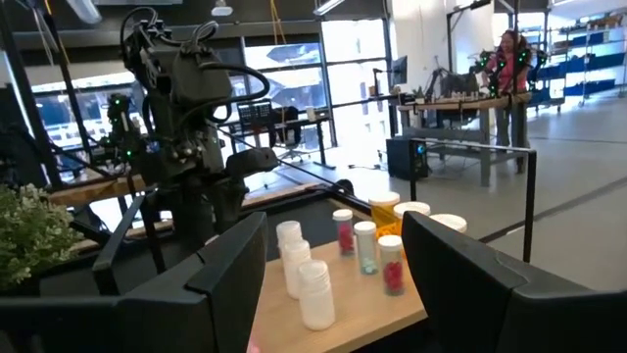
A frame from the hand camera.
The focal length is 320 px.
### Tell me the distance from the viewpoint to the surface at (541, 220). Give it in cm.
235.3 cm from the camera.

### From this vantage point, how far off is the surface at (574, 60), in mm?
That's 4005 mm.

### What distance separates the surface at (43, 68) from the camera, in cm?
Somewhere near 276.9 cm.

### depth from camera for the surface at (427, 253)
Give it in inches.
3.4 in.

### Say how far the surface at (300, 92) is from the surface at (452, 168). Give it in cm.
Close to 214.3 cm.

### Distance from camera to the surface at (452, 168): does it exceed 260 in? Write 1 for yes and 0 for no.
0

